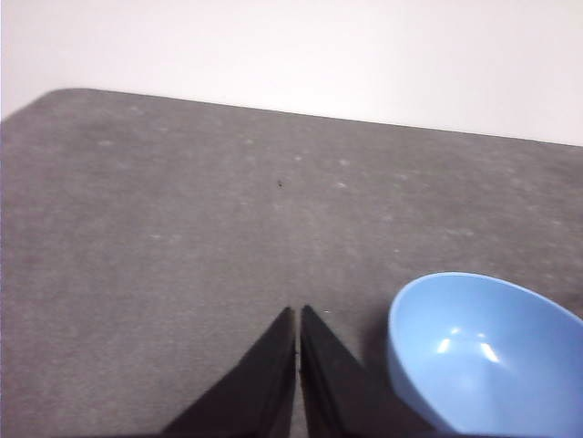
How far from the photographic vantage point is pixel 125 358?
0.25 metres

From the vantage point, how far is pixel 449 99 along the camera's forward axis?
0.74 meters

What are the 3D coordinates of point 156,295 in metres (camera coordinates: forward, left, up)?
(0.302, 0.103, -0.055)

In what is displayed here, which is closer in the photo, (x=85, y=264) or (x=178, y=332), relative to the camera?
(x=178, y=332)

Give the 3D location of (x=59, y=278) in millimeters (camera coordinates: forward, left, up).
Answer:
(302, 173, -43)

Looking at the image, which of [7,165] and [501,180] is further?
[501,180]

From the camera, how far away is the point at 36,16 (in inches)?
23.86

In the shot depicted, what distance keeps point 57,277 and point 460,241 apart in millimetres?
370

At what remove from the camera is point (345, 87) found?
71.1 centimetres

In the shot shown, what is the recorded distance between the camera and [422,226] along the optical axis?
0.45 meters

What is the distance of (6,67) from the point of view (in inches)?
25.04

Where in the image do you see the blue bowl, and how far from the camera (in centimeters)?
(483, 356), 28.5 centimeters

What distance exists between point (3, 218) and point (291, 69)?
0.48 metres

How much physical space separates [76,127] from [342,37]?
418 mm

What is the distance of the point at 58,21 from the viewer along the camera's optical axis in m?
0.61

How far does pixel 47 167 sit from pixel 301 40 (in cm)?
42.0

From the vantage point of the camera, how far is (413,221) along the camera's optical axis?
45.8 centimetres

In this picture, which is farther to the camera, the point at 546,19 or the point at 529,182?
the point at 546,19
